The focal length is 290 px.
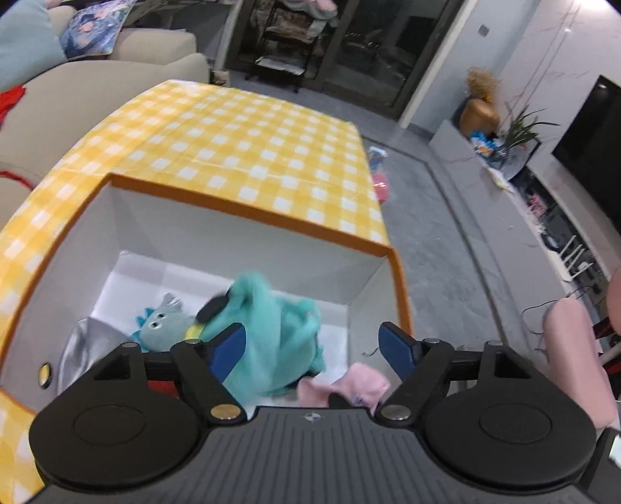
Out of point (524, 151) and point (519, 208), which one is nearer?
point (519, 208)

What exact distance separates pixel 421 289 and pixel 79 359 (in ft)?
3.507

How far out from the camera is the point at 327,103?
2086 millimetres

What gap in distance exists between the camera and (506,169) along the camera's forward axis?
1604 mm

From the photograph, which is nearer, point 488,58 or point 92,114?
point 92,114

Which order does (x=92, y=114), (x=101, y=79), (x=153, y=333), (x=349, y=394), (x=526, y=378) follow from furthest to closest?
(x=101, y=79) > (x=92, y=114) > (x=153, y=333) > (x=349, y=394) > (x=526, y=378)

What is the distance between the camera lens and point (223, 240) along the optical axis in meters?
0.274

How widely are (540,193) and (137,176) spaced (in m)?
2.002

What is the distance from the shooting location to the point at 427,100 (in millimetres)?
2160

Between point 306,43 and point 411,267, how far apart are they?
180.7 cm

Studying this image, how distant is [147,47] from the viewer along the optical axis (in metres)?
0.749

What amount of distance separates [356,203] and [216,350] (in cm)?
45.0

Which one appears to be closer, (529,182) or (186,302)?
(186,302)

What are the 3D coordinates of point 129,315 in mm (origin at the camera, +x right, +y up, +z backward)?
(-186, -58, -252)

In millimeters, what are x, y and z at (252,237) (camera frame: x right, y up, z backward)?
(-56, 20, -271)

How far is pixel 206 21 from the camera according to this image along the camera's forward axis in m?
1.586

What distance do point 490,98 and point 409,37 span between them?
869 mm

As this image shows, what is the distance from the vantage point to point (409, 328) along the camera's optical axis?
8.70 inches

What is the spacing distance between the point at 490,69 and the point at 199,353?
2890 millimetres

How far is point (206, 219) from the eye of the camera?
256 millimetres

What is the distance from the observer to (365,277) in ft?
1.014

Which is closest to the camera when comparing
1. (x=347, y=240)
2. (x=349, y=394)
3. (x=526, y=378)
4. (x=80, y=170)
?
(x=526, y=378)

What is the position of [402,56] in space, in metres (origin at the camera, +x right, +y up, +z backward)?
(0.797, 1.775, -1.992)
